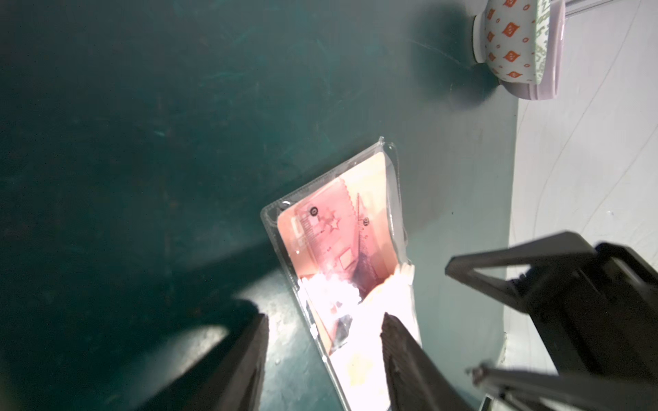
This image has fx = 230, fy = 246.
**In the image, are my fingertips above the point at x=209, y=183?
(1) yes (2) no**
(2) no

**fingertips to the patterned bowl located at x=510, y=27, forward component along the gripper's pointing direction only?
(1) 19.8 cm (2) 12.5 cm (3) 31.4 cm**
(1) 19.8 cm

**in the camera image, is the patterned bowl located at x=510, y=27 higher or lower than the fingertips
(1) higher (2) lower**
(1) higher

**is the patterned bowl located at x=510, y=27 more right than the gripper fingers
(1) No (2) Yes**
(2) Yes

